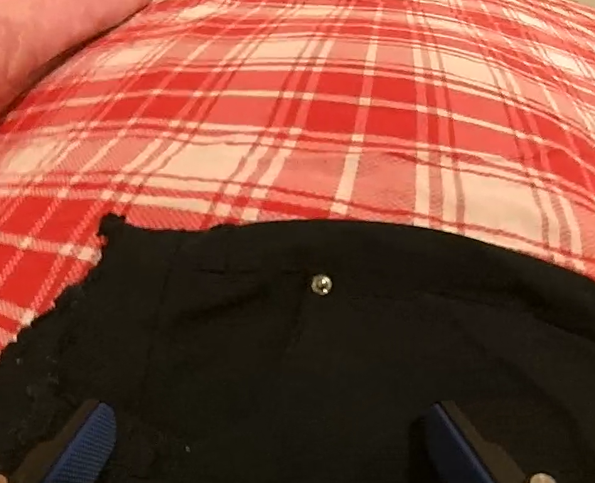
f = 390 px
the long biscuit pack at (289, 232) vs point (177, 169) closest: Not found
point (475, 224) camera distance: 17 cm
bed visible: Yes
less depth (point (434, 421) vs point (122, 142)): Point (434, 421)
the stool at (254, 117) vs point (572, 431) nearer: Not visible
